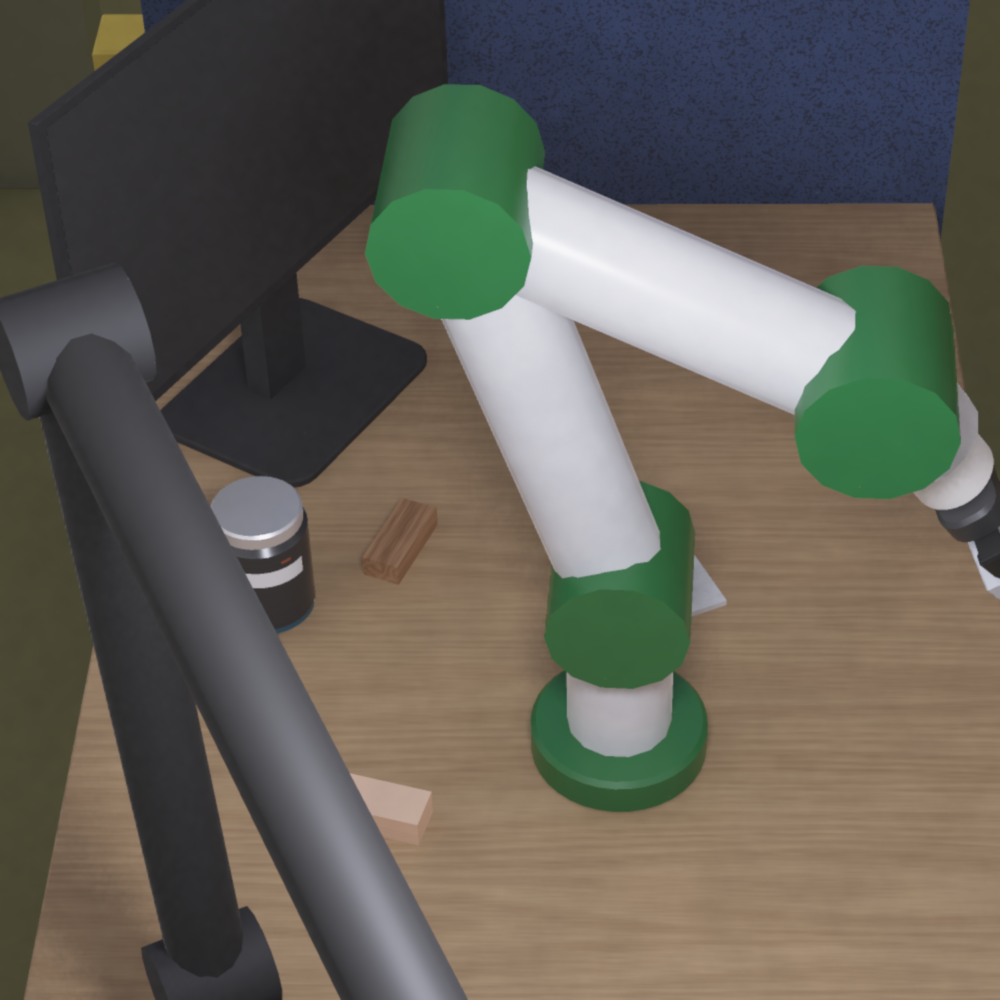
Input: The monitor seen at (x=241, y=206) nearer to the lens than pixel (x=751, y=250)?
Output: Yes.
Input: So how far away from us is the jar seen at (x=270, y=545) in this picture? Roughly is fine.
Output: 200 cm.
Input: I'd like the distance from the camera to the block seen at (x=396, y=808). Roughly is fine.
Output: 190 cm.
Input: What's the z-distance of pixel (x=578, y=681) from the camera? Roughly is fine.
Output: 189 cm.
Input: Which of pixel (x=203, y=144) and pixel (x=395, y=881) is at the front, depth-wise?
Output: Pixel (x=395, y=881).
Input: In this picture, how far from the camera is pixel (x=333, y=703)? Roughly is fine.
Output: 202 cm.
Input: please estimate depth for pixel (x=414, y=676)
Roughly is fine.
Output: 203 cm.
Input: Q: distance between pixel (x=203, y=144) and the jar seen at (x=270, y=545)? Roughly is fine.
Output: 33 cm.
